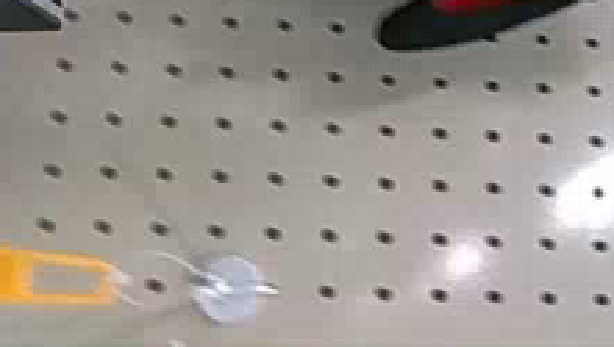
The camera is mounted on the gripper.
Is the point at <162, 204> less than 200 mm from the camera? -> no
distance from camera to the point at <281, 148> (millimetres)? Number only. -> 328
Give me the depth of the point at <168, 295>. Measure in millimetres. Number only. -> 310
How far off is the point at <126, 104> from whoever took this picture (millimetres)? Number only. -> 335
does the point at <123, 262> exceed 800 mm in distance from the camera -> no
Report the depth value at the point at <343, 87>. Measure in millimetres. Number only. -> 336
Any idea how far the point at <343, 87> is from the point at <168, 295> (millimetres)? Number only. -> 145
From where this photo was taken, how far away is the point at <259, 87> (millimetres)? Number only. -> 337
